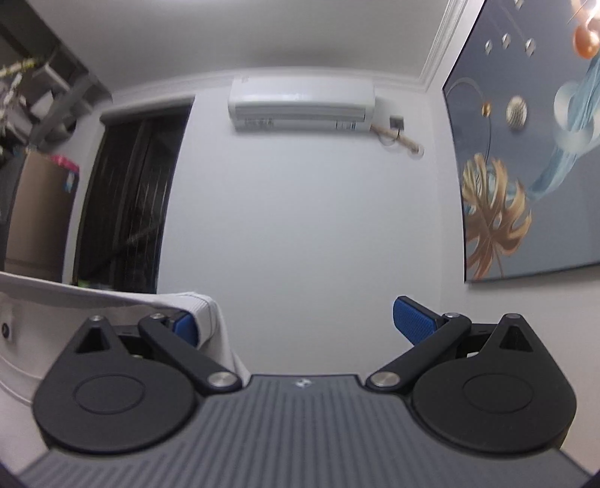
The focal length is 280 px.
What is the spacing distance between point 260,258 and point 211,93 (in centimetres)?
119.2

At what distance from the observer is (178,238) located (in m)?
1.479

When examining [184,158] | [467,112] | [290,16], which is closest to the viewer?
[467,112]

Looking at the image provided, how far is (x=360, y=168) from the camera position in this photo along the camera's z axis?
1.491 meters

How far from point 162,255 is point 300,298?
32.99 inches

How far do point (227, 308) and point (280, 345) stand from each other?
1.108 ft

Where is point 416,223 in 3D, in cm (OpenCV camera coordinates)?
(59.5, -4.3, 139.7)

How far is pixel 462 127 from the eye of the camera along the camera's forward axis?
1.060 m

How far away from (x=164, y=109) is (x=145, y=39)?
58.1 centimetres

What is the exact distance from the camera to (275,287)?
1.382 metres

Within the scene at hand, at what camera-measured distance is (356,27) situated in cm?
126.1

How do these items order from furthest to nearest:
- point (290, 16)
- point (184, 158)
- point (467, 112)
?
1. point (184, 158)
2. point (290, 16)
3. point (467, 112)

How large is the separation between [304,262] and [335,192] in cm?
40.6

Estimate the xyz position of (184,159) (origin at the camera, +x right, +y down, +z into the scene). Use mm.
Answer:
(-747, -449, 1582)

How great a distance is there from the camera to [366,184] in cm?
146.8

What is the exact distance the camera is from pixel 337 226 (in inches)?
56.20

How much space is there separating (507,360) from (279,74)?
76.07 inches

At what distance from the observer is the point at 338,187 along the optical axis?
1.472m

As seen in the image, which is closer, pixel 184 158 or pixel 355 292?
pixel 355 292

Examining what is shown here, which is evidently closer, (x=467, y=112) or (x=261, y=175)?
(x=467, y=112)

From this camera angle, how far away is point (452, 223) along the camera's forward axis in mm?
1240

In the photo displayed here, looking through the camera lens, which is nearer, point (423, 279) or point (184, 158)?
point (423, 279)

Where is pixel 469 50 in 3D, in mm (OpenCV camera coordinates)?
(758, -830, 905)
